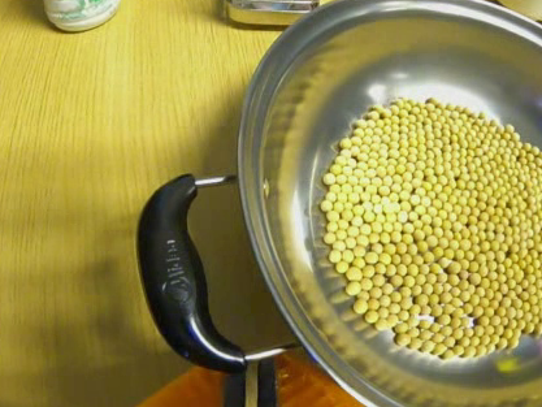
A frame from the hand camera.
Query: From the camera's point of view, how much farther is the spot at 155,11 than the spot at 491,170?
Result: 65 mm
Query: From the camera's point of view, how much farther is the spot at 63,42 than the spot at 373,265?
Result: 72 mm
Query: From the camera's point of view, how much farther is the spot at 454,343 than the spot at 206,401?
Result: 88 mm
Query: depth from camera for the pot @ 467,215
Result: 231 mm
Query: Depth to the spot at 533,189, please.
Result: 242 mm
